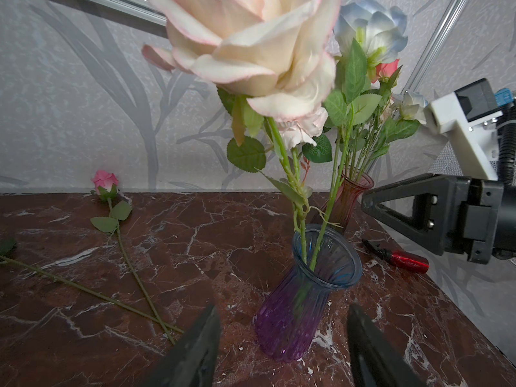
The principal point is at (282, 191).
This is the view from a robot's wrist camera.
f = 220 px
1. Give the coordinates of the white rose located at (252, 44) relative to where the fingertips meet when the gripper is closed, in inches, camera axes x right, y down, z forward.
-0.4, -3.8, -0.9
2. Could you estimate the x, y, z coordinates of the purple vase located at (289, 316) relative to the camera? I'd like them in inches, and the axes are x right, y down, z forward.
0.4, 6.9, 12.9
